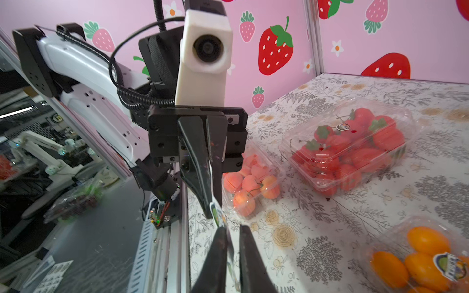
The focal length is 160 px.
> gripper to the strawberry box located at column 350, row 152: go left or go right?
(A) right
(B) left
A
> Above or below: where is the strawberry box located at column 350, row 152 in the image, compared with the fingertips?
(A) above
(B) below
A
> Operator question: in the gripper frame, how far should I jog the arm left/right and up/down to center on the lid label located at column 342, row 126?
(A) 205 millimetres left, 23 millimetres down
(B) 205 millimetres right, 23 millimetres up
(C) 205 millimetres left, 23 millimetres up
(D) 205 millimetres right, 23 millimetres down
D
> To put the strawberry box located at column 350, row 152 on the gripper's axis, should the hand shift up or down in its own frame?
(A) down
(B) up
A
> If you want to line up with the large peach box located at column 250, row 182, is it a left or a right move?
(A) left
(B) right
B
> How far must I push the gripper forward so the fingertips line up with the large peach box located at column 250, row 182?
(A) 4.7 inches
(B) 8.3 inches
B
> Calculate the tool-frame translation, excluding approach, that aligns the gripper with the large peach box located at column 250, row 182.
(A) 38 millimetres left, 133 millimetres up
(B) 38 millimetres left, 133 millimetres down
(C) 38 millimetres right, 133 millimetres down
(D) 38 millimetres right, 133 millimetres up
C
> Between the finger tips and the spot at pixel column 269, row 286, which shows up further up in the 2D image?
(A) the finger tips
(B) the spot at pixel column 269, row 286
A
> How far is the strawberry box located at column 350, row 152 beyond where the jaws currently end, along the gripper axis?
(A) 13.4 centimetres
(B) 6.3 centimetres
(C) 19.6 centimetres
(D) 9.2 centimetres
C
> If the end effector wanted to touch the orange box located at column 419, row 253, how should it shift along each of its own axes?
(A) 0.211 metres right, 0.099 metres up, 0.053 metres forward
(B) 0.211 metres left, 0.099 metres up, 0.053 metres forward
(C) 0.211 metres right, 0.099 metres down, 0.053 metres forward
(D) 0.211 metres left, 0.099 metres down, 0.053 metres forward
C
